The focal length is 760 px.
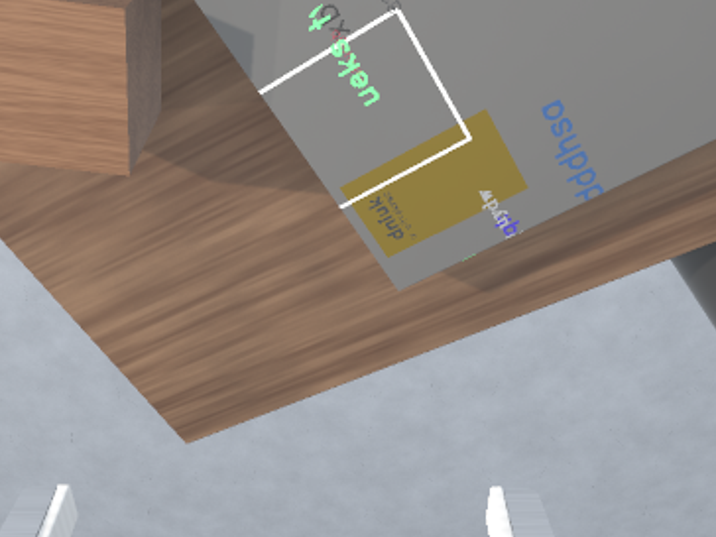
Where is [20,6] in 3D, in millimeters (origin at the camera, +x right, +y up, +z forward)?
(-108, 83, 239)

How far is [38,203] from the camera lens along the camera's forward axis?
348 mm

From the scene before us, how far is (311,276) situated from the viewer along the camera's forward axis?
1.229 ft

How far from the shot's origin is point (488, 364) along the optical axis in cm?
129.0

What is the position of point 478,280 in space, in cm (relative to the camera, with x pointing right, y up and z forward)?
(5.9, -0.6, 37.8)

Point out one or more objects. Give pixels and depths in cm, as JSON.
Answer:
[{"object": "block", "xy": [52, 58], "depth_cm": 24.8}]

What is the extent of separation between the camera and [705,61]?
28.4 centimetres

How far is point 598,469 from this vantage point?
4.733ft

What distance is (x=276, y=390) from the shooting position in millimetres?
417

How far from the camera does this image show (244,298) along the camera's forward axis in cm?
38.1

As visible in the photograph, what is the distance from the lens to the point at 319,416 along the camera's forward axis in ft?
4.431
